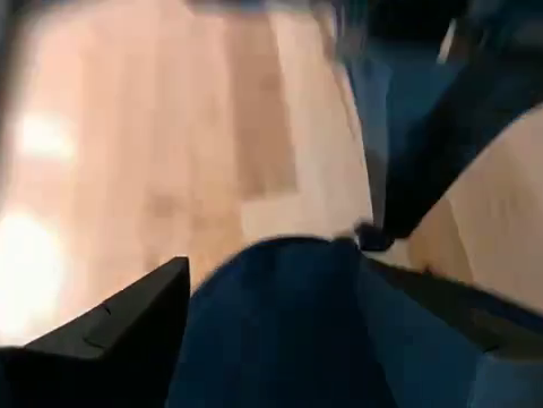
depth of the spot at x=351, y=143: 0.261 metres.
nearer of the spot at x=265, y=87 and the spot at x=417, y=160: The spot at x=417, y=160.
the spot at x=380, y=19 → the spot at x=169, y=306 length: 0.101 metres.
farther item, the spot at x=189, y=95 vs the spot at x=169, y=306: The spot at x=189, y=95.
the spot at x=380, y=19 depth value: 0.112 metres.
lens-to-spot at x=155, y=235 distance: 0.277 metres.
